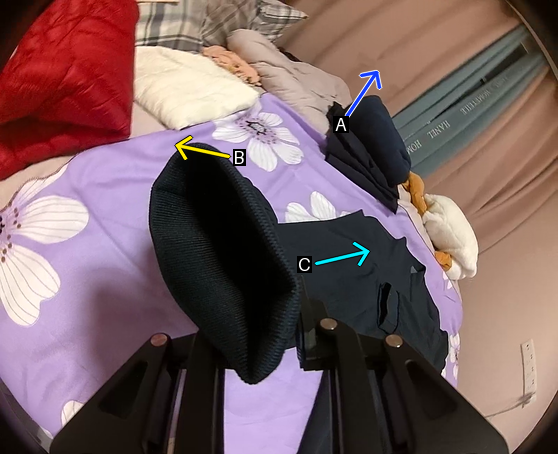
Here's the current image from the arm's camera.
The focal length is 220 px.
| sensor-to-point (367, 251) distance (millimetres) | 436 |
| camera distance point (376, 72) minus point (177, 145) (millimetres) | 717 |
